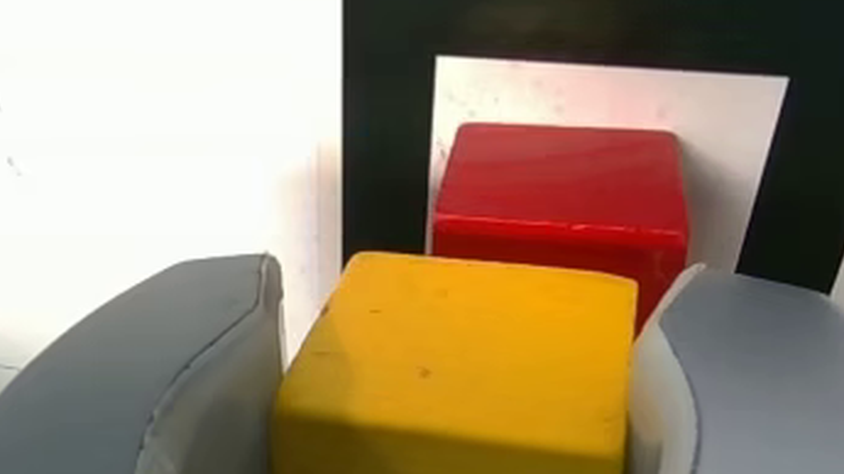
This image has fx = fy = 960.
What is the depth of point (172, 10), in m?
0.187
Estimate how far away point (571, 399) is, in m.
0.106
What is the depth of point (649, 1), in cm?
16.3
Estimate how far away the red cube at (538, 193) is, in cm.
16.6
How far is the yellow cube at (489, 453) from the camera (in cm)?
10.5
